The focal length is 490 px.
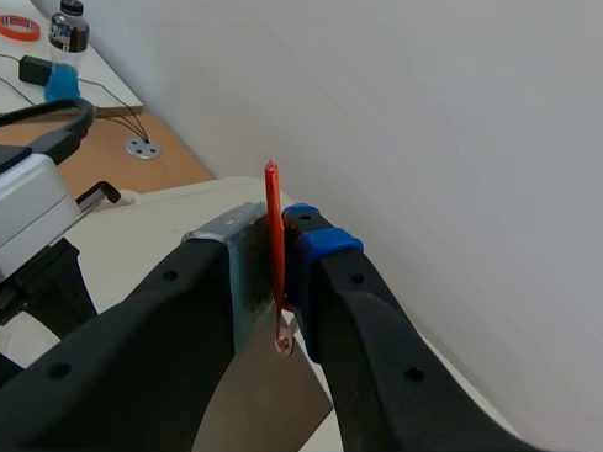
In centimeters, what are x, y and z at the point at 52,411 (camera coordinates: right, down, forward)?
(-2.9, 2.2, 5.9)

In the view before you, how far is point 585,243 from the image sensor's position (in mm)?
578

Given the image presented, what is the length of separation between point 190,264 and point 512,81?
0.604 meters

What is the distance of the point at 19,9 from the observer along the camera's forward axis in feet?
4.093

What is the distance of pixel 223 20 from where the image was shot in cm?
91.7

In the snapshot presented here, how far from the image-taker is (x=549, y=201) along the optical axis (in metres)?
0.595

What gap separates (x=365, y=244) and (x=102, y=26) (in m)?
0.906

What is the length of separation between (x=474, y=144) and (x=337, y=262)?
23.81 inches

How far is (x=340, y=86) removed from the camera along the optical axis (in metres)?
0.771

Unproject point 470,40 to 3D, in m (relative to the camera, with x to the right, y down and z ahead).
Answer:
(0.221, -0.244, 0.613)

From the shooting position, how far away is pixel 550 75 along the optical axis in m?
0.558

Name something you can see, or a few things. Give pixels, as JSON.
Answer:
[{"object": "orange ring", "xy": [14, 27]}, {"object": "orange handle", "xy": [274, 239]}]

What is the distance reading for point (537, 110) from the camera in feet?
1.898

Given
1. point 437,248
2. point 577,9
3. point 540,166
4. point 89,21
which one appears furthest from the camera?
point 89,21

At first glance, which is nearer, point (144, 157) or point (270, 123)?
point (270, 123)

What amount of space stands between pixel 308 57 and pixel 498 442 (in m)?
0.806

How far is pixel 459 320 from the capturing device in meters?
0.727

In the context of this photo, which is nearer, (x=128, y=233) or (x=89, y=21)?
(x=128, y=233)
